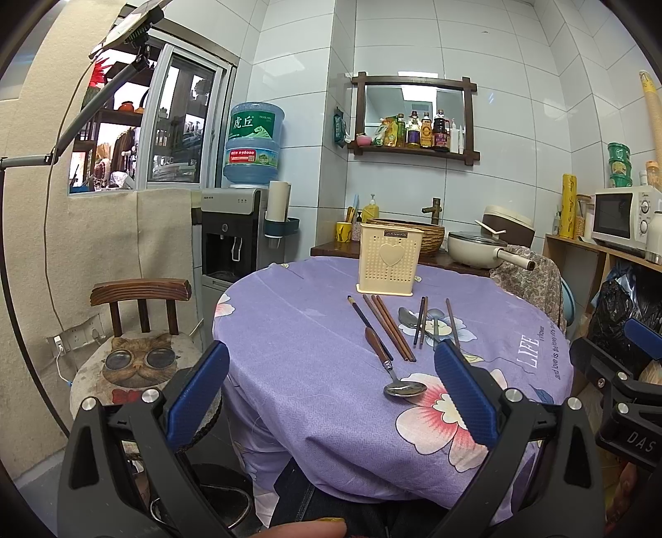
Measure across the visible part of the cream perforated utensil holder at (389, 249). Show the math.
Real size ~ 13.4 cm
Opposite edges: (359, 258), (417, 262)
Apparent size = sqrt((417 - 359)**2 + (262 - 258)**2) = 58 px
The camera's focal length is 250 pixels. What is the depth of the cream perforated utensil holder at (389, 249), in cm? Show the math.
Depth = focal length * real size / apparent size = 250 * 13.4 / 58 = 57.8 cm
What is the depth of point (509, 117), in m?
1.040
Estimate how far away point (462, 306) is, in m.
0.511
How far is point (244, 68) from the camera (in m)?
1.065
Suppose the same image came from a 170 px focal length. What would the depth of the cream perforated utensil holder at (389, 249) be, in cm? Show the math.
Depth = focal length * real size / apparent size = 170 * 13.4 / 58 = 39.3 cm
